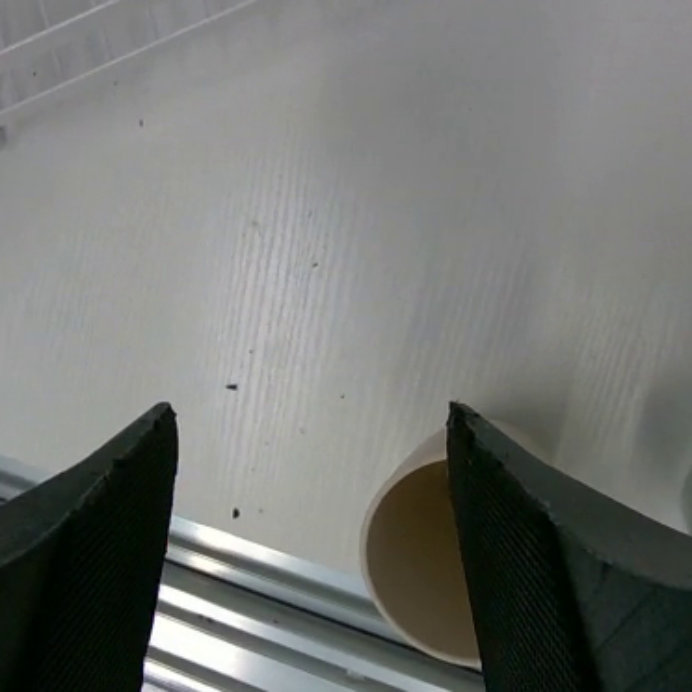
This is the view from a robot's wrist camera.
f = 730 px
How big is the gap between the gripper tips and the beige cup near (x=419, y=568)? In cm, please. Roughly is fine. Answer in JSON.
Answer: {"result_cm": 16}
